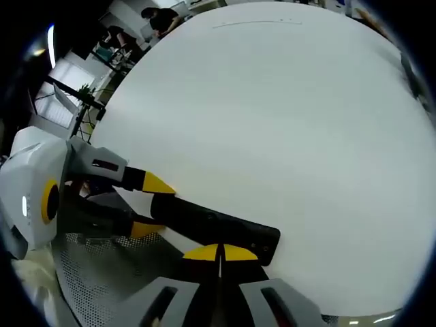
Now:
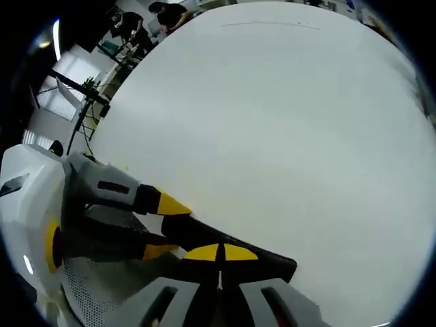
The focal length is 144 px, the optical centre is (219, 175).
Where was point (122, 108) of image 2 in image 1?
[118, 109]
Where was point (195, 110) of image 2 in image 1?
[182, 104]
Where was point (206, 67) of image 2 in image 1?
[194, 66]
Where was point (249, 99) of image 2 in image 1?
[230, 90]
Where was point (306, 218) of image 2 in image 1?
[287, 190]
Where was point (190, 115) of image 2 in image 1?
[178, 109]
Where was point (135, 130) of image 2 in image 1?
[130, 127]
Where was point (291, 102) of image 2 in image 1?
[267, 89]
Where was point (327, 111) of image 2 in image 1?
[303, 93]
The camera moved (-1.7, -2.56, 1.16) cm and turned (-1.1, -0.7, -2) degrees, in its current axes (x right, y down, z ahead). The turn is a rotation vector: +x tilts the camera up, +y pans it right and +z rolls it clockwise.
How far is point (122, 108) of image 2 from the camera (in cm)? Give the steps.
Match in image 1: (118, 109)
Lens distortion: too large to triangulate
Depth by eye ≈ 33.2 cm
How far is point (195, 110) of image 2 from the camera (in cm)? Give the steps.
Match in image 1: (182, 104)
Lens distortion: too large to triangulate
Depth by eye ≈ 19.5 cm
